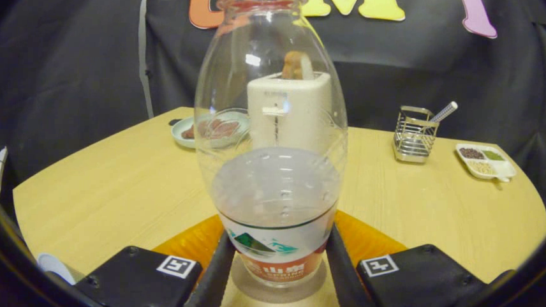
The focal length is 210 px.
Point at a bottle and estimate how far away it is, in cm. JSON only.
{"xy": [268, 102], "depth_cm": 7.0}
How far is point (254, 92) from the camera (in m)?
0.07
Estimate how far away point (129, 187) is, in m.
0.29
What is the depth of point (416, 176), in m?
0.29
